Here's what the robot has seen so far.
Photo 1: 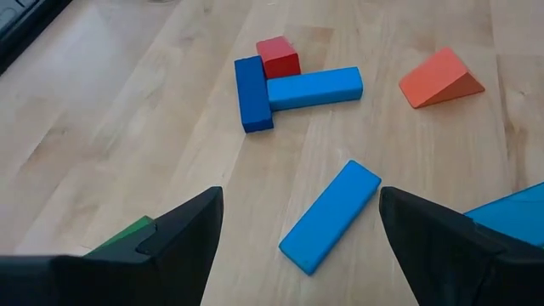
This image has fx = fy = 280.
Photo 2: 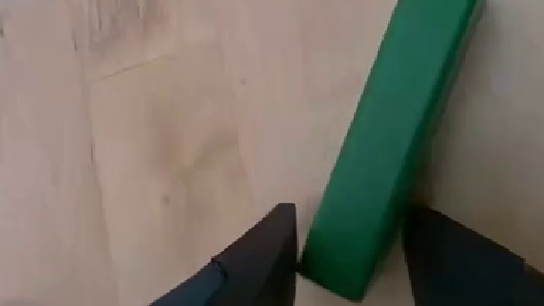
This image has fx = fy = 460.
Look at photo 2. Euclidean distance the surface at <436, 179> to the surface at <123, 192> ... 0.081 m
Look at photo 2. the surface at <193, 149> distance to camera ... 0.121 m
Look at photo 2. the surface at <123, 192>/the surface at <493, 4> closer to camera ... the surface at <493, 4>
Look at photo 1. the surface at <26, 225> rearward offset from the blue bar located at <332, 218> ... 0.041 m
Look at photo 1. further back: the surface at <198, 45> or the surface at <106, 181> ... the surface at <198, 45>
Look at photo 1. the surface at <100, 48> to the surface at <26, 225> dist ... 0.198 m
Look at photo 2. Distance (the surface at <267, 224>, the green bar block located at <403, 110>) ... 0.035 m
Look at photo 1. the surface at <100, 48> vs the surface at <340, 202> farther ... the surface at <100, 48>
